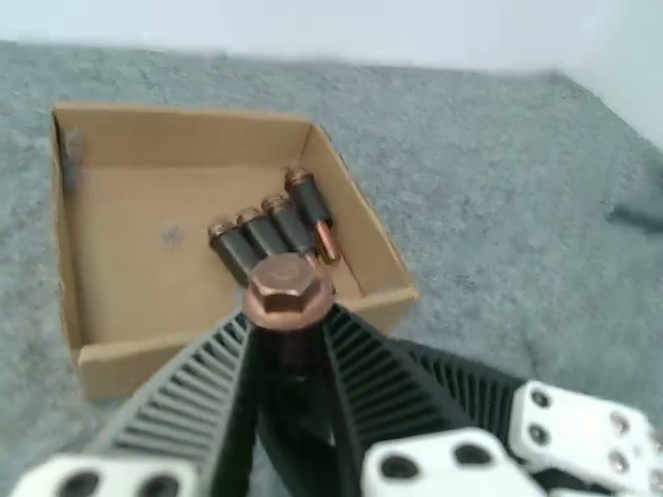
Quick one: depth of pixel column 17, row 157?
30.1 centimeters.
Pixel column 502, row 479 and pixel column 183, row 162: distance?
31.0 centimeters.
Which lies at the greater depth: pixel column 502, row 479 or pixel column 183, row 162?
Pixel column 183, row 162.
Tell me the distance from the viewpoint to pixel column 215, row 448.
7.9 centimeters.
